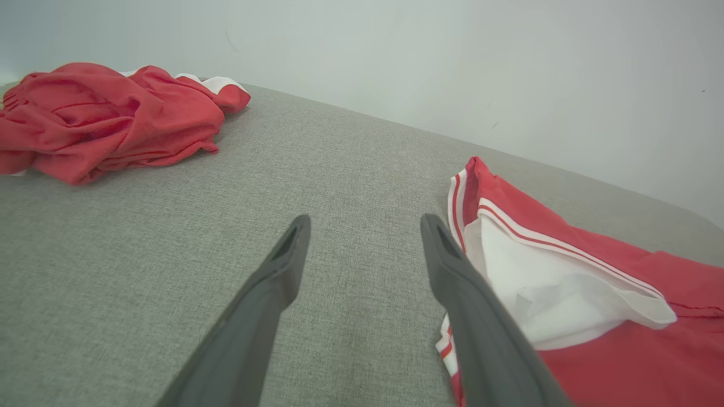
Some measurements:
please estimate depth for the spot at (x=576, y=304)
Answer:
16.7 centimetres
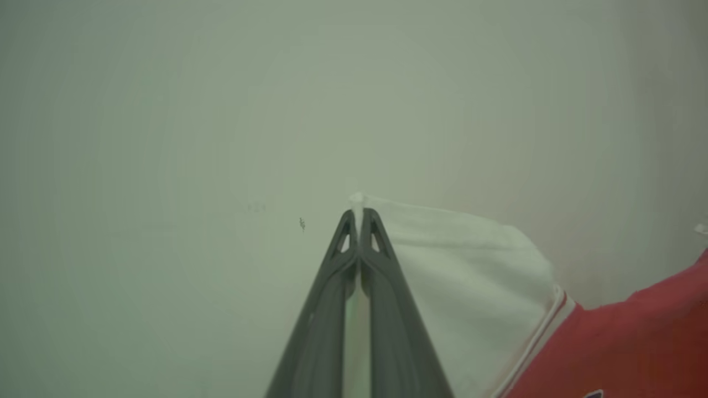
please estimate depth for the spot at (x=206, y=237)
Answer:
18.2 centimetres
